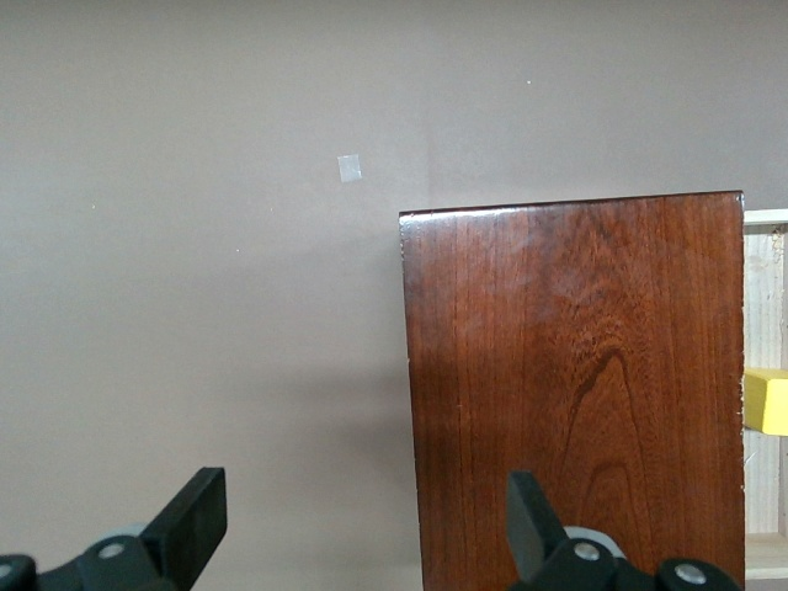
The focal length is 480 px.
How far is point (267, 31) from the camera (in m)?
0.544
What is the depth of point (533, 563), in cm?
11.9
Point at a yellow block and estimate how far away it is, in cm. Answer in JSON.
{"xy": [765, 384], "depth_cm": 39.9}
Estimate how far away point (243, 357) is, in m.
0.581
